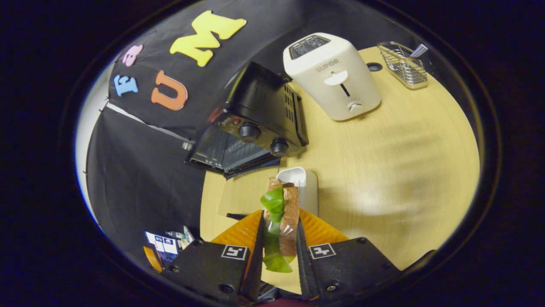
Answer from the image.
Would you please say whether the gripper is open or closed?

Closed around an object.

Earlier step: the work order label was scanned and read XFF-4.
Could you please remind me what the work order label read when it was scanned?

The work order label read XFF-4.

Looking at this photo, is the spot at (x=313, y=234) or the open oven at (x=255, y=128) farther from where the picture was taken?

the open oven at (x=255, y=128)

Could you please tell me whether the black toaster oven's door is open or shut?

The toaster oven's door is open.

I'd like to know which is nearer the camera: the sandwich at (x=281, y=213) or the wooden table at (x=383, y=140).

the sandwich

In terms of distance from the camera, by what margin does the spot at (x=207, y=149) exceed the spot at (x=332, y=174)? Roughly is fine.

21 centimetres

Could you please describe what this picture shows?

A gripper holds a sandwich with green lettuce above a light wooden table, with a black toaster oven, a white toaster and a metal grater nearby and colourful letters on a dark backdrop.

